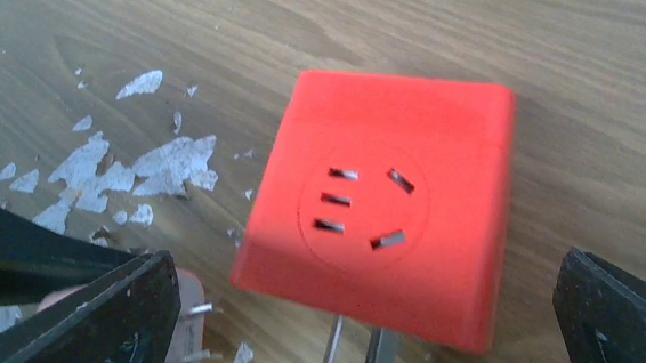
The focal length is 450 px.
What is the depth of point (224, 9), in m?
0.232
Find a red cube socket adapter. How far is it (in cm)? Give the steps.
Position in the image: (378, 222)
Endpoints: (358, 319), (424, 78)
Size in the image = √((424 − 358)² + (319 − 78)²) = 250 px
Real size ≈ 5.7 cm
Distance = focal length × real size ÷ size in the image = 450 × 5.7 ÷ 250 = 10.3 cm
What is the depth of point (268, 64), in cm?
20.7
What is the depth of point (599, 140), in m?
0.151
